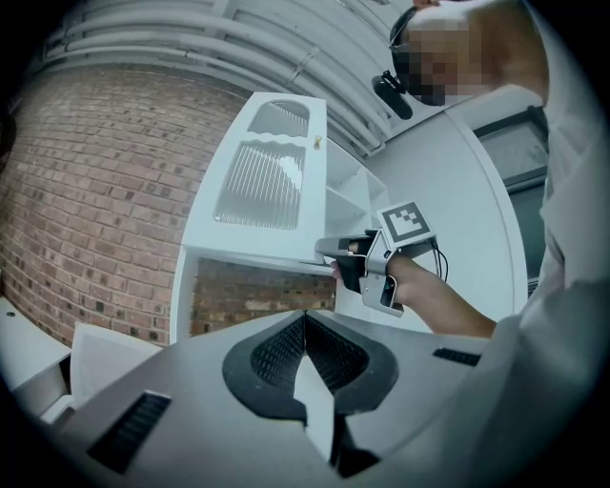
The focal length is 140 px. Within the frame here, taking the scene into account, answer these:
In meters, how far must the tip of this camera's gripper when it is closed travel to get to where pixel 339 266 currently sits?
0.166

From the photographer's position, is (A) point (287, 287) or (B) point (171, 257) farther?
(A) point (287, 287)

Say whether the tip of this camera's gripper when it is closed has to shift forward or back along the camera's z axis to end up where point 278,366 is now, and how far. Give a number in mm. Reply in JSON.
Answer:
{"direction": "back", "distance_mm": 39}

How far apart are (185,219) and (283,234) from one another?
50.6 centimetres

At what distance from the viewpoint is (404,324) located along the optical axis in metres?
0.889

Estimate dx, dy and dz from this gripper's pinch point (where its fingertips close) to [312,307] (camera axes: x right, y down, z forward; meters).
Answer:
(0.039, 0.320, 0.670)

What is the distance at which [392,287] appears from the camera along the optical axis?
0.592 feet

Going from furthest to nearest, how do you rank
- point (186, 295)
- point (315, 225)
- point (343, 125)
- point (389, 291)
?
1. point (343, 125)
2. point (186, 295)
3. point (315, 225)
4. point (389, 291)

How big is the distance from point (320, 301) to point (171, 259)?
0.780 m

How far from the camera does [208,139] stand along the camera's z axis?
578 mm

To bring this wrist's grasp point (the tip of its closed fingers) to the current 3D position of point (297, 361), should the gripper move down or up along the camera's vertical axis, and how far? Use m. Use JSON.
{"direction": "down", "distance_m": 0.037}

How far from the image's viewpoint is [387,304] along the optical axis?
173 mm

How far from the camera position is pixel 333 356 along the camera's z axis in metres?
0.075

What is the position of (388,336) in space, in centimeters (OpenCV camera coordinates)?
(4.6, 5.2, 6.4)

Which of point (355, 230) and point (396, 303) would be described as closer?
point (396, 303)

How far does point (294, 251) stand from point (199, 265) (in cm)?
46.8

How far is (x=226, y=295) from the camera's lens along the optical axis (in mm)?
542

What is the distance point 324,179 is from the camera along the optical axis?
0.323m

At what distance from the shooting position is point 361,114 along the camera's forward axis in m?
1.214

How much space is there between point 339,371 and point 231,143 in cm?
49.3

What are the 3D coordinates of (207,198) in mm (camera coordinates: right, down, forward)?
(-218, -98, 282)

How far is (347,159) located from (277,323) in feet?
2.891

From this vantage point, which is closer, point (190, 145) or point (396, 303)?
point (396, 303)

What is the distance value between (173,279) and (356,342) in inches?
25.83

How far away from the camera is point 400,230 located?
168mm

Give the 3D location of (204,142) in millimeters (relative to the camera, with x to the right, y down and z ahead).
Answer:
(-514, -517, 566)

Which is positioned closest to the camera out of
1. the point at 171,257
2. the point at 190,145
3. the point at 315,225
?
the point at 315,225
